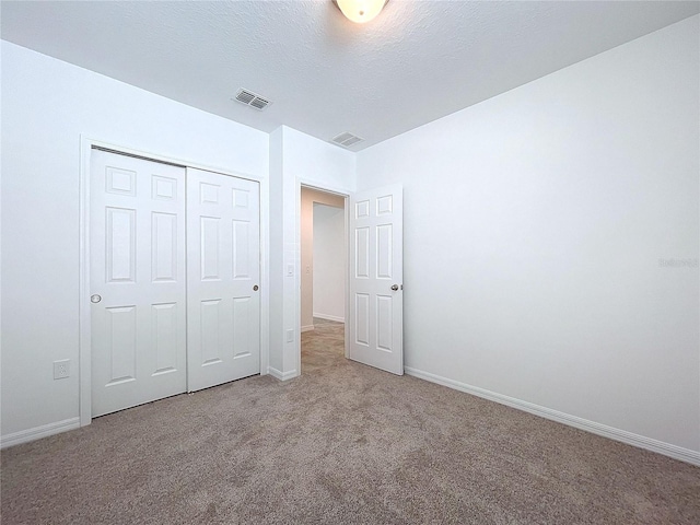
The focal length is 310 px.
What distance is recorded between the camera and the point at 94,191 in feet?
7.65

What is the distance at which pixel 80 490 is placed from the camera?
5.16 ft

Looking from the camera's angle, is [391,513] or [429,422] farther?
[429,422]

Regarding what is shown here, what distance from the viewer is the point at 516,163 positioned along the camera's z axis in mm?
2521

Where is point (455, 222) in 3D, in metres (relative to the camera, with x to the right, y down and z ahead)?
(1.01, -0.38, 2.93)

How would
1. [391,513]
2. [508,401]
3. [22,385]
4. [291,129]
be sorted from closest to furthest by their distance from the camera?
[391,513] < [22,385] < [508,401] < [291,129]

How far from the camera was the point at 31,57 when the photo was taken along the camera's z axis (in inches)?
81.1

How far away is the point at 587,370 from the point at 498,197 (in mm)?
1461

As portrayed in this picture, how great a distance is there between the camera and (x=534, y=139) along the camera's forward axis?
7.97ft

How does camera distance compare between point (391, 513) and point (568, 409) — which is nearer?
point (391, 513)

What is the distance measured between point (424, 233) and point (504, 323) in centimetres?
114

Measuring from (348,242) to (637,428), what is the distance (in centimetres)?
296

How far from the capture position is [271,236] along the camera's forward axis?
328cm

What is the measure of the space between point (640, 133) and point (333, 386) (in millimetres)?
3014

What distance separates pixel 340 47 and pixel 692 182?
7.60 ft

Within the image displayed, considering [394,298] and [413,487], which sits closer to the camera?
[413,487]

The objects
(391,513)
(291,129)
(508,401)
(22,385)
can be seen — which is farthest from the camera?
(291,129)

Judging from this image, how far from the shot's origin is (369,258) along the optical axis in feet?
11.7

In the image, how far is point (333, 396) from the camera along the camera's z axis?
106 inches

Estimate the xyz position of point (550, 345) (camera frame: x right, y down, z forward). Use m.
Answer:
(1.53, 0.63, 2.34)

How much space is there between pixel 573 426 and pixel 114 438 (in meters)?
3.18

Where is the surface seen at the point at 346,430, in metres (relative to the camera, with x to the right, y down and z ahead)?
(-0.03, 1.18, 2.14)

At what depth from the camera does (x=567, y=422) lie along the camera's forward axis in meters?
2.23
